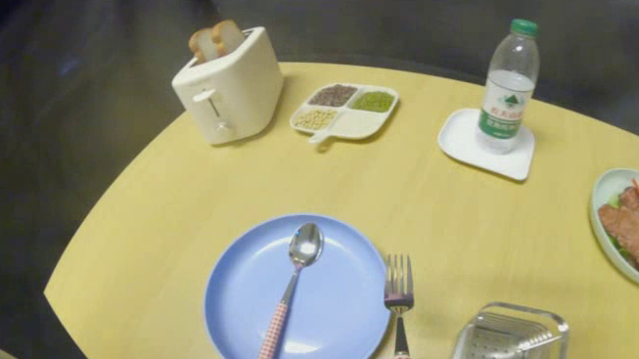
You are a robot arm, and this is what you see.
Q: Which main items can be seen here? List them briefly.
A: Toaster with bread, divided dish, bottle, plates, spoon, fork, clear container, food
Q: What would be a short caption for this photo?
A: Table set with tableware and food
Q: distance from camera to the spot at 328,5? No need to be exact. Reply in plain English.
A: Close to 27 in.
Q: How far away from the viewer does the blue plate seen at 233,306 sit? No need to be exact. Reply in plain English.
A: Close to 13 in.
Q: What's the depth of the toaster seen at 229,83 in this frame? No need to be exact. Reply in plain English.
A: About 18 in.
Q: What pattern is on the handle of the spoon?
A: A pink and white check
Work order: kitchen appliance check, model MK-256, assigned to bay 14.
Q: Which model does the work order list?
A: The work order lists model MK-256.
